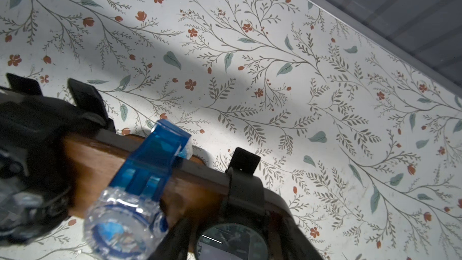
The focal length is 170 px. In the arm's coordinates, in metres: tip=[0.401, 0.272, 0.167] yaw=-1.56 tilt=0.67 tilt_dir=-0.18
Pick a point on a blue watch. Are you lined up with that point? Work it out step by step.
Blue watch: pixel (126, 225)
Where the gripper would land if lowered vertically: (237, 228)
Error right in the picture: about -0.053 m
Error up in the picture: about 0.007 m
Picture right, in the arm's axes = (cos(yaw), sin(yaw)) = (cos(-1.56), sin(-1.56)) = (0.011, -1.000)
Picture up, in the arm's axes = (-sin(yaw), cos(yaw)) = (1.000, 0.011)
Move = error right * picture right + error up * picture up = -0.053 * (0.011, -1.000) + 0.007 * (1.000, 0.011) = (0.006, 0.053) m
Target = tip + move = (0.401, 0.272) + (0.006, 0.053) = (0.407, 0.325) m
Distance to move = sqrt(0.006^2 + 0.053^2) = 0.053 m
Lined up (within 0.02 m)? 0.053 >= 0.02, so no
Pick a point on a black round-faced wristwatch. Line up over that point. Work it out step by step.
Black round-faced wristwatch: pixel (231, 249)
Where the gripper would land if lowered vertically: (237, 228)
Error right in the picture: about -0.004 m
Error up in the picture: about -0.007 m
Picture right, in the arm's axes = (cos(yaw), sin(yaw)) = (cos(-1.56), sin(-1.56)) = (0.011, -1.000)
Picture up, in the arm's axes = (-sin(yaw), cos(yaw)) = (1.000, 0.011)
Move = error right * picture right + error up * picture up = -0.004 * (0.011, -1.000) + (-0.007) * (1.000, 0.011) = (-0.007, 0.004) m
Target = tip + move = (0.401, 0.272) + (-0.007, 0.004) = (0.394, 0.276) m
Distance to move = sqrt((-0.007)^2 + 0.004^2) = 0.008 m
Lined up before the move (within 0.02 m)? 0.008 < 0.02, so yes
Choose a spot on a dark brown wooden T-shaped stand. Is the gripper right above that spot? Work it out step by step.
Dark brown wooden T-shaped stand: pixel (95, 152)
Where the gripper would land if lowered vertically: (237, 228)
Error right in the picture: about -0.074 m
Error up in the picture: about 0.037 m
Picture right, in the arm's axes = (cos(yaw), sin(yaw)) = (cos(-1.56), sin(-1.56)) = (0.011, -1.000)
Picture up, in the arm's axes = (-sin(yaw), cos(yaw)) = (1.000, 0.011)
Move = error right * picture right + error up * picture up = -0.074 * (0.011, -1.000) + 0.037 * (1.000, 0.011) = (0.036, 0.074) m
Target = tip + move = (0.401, 0.272) + (0.036, 0.074) = (0.437, 0.346) m
Distance to move = sqrt(0.036^2 + 0.074^2) = 0.082 m
Lined up (within 0.02 m)? 0.082 >= 0.02, so no
